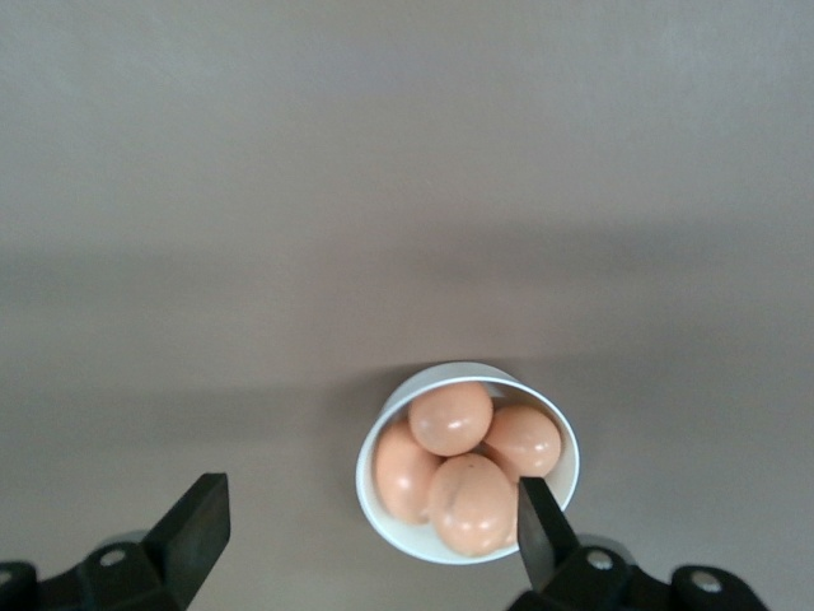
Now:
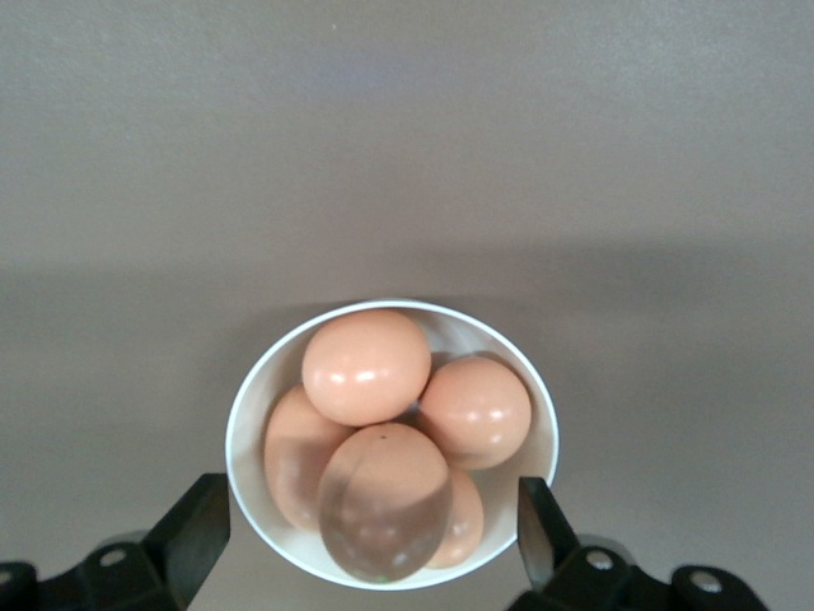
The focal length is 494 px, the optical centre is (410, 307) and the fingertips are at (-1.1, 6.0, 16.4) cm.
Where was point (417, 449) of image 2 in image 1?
[492, 473]
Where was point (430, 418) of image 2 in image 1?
[495, 449]
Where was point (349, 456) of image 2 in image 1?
[451, 479]
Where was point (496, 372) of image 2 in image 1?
[537, 418]
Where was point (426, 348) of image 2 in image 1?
[489, 401]
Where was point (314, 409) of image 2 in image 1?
[417, 444]
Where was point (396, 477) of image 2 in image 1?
[482, 493]
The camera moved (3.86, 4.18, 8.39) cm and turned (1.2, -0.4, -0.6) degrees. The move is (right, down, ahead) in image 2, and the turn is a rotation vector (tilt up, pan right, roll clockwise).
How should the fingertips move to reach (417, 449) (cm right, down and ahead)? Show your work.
Same point in image 1: (492, 473)
Lens distortion: small
Corrected for the turn = (492, 473) rotated by (-1.2, 0.4, 0.6) degrees = (494, 486)
Parallax in x = 494 - 417 = 77 px
Pixels from centre = 494 - 410 = 84 px
Depth = (focal length * move right - pixels from centre * move ahead) / parallax = (494 * 3.86 - 84 * 8.39) / 77 = (1906.84 - 704.76) / 77 = 1202.08 / 77 = 15.6 cm
Right of the camera = (x - centre x) * depth / focal length = (417 - 410) * 15.6 / 494 = 0.2 cm
Down from the camera = (y - centre y) * depth / focal length = (449 - 307) * 15.6 / 494 = 4.5 cm
From the fingertips = (right, down, depth) - fingertips = (0.2, 4.5, 15.6) - (-1.1, 6.0, 16.4) = (1.3, -1.5, -0.8) cm
Is that point where the fingertips would close? maybe
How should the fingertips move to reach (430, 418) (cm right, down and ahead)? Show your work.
Same point in image 1: (495, 449)
Lens distortion: small
Corrected for the turn = (495, 449) rotated by (-1.2, 0.4, 0.6) degrees = (498, 461)
Parallax in x = 498 - 430 = 68 px
Pixels from centre = 498 - 410 = 88 px
Depth = (focal length * move right - pixels from centre * move ahead) / parallax = (494 * 3.86 - 88 * 8.39) / 68 = (1906.84 - 738.32) / 68 = 1168.52 / 68 = 17.2 cm
Right of the camera = (x - centre x) * depth / focal length = (430 - 410) * 17.2 / 494 = 0.7 cm
Down from the camera = (y - centre y) * depth / focal length = (418 - 307) * 17.2 / 494 = 3.9 cm
From the fingertips = (right, down, depth) - fingertips = (0.7, 3.9, 17.2) - (-1.1, 6.0, 16.4) = (1.8, -2.1, 0.8) cm
Is that point where the fingertips would close? no
